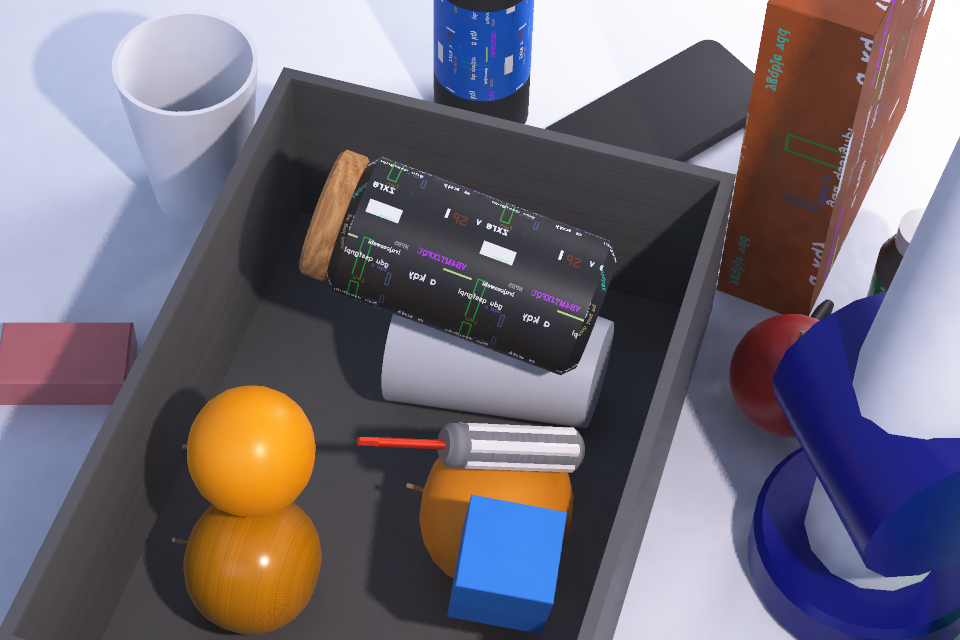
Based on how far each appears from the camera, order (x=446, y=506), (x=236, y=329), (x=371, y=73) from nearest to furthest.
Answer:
(x=446, y=506) < (x=236, y=329) < (x=371, y=73)

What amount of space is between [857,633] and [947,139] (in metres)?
0.382

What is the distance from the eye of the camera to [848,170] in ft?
3.649

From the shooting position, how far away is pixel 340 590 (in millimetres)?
1078

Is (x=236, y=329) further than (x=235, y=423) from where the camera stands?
Yes

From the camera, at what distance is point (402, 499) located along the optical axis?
3.651ft

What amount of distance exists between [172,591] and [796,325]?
365 millimetres

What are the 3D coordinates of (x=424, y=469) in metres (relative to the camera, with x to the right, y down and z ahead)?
(-0.031, 0.082, 1.125)

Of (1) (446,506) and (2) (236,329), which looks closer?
(1) (446,506)

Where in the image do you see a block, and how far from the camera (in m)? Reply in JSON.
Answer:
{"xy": [65, 362], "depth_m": 1.139}

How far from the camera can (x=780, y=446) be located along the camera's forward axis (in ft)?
3.744

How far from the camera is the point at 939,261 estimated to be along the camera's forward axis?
0.874m

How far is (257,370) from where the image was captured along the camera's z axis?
3.816 feet

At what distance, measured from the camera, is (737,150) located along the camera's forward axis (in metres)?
1.274

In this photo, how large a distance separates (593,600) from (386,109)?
33.0 cm

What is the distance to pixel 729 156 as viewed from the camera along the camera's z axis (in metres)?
1.271

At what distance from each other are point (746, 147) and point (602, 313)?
14.5cm

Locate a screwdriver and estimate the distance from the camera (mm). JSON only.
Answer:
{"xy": [498, 447], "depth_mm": 1003}

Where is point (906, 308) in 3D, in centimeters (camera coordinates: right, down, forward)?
(18.9, -0.5, 90.6)
